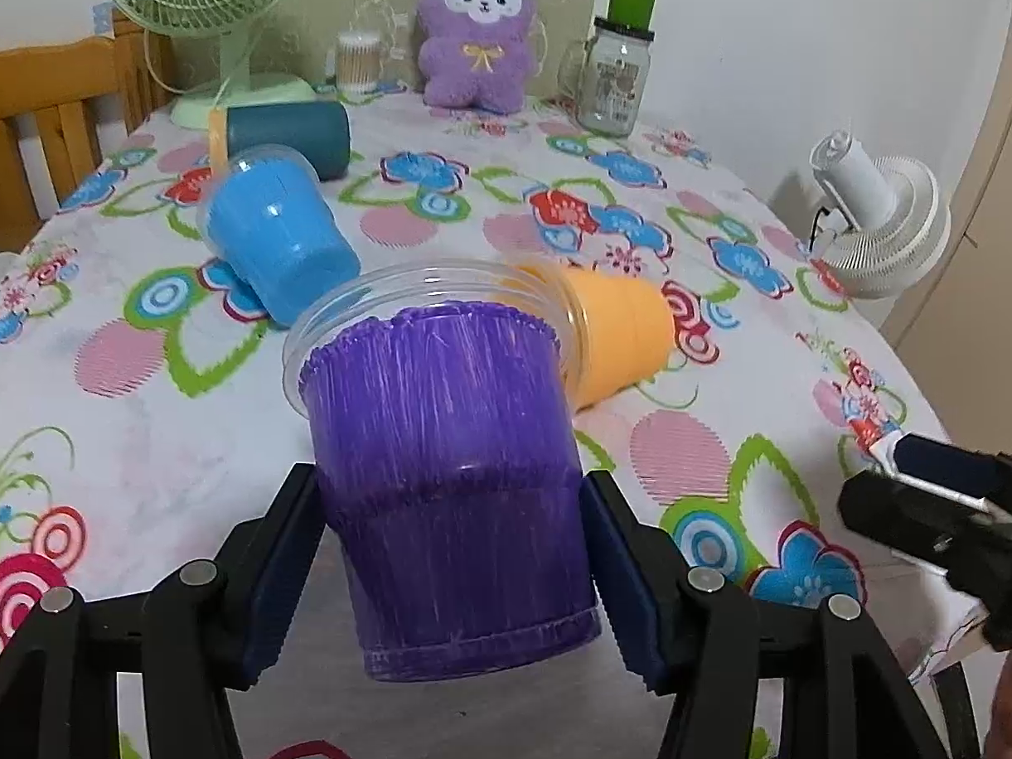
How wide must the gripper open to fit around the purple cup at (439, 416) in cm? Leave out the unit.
5.5

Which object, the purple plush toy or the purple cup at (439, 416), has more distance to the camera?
purple plush toy

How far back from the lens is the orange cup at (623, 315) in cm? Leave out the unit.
20.5

